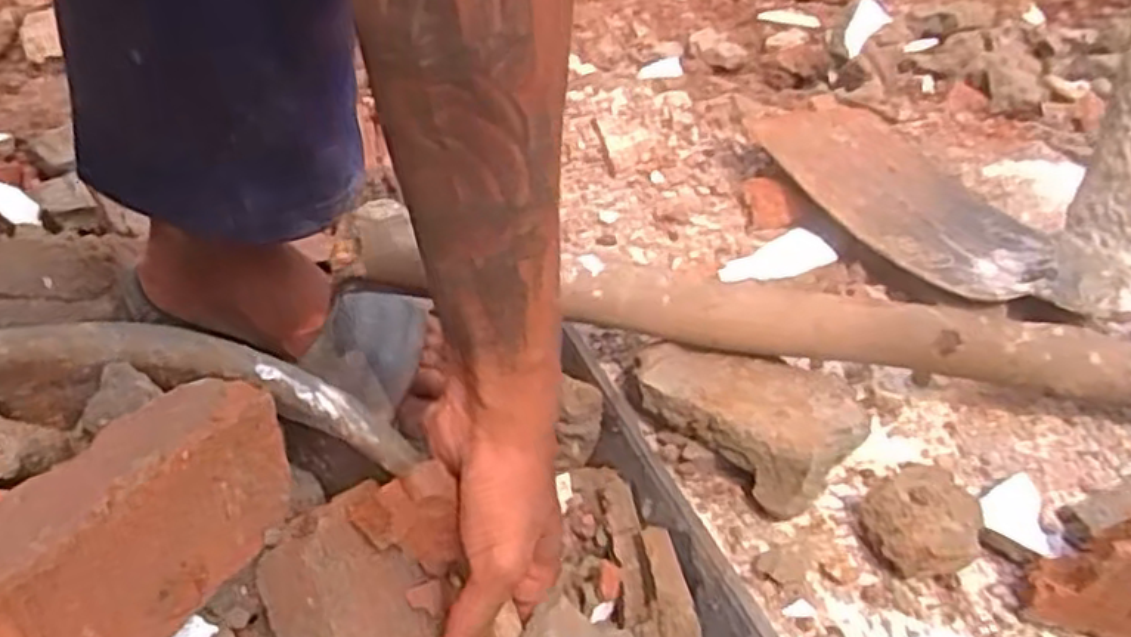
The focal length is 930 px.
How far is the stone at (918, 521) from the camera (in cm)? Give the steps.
Opposite edges: (856, 521), (982, 521)
Real size ≈ 6.3 cm
Apparent size = 982 − 856 = 126 px
Depth = focal length × real size / apparent size = 930 × 6.3 / 126 = 46.5 cm
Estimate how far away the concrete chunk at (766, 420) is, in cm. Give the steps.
Opposite edges: (646, 348), (821, 493)
Real size ≈ 12.2 cm
Apparent size = √((821 − 646)² + (493 − 348)²) = 227 px
Depth = focal length × real size / apparent size = 930 × 12.2 / 227 = 50.0 cm
